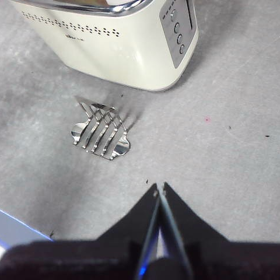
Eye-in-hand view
(1) Is it the spot at (64, 144) or the spot at (133, 217) that's closer to the camera?
Solution: spot at (133, 217)
(2) Say the depth of the rack at (100, 131). Give it in cm. Just the number.
Solution: 44.9
(3) At what distance from the camera does the spot at (130, 127) appear, in cm? Just the number.
Solution: 43.6
(4) Is the spot at (134, 188) more remote from the camera than the spot at (207, 36)? (Y/N)
Solution: N
(5) Kindly provide the distance between the rack at (100, 131) and the spot at (135, 128). Give it in cm. Just the number.
Solution: 6.1
(6) Q: distance between the spot at (45, 202) and the spot at (130, 127), in cm? Just the number.
Solution: 17.8
(7) How far is the spot at (135, 128) from me, looking through this camera, in cm? Just the number.
Solution: 43.2
(8) How far is the spot at (45, 202) from where the picture was taken, in cm? Just the number.
Solution: 42.9
